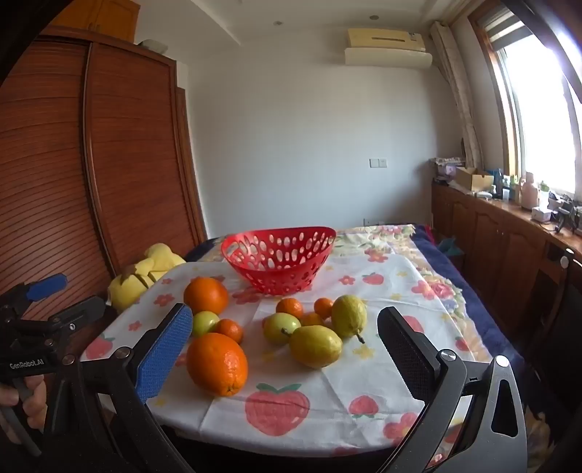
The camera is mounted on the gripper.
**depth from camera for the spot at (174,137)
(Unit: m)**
Estimated at 1.210 meters.

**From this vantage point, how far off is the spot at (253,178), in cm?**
Close to 225.2 centimeters.

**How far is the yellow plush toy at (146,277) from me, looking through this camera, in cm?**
About 72.9 centimeters.

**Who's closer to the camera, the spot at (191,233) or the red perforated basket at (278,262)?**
The red perforated basket at (278,262), it seems.

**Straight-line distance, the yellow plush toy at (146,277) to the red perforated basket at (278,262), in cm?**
approx 54.5 centimeters

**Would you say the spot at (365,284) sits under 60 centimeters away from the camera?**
yes

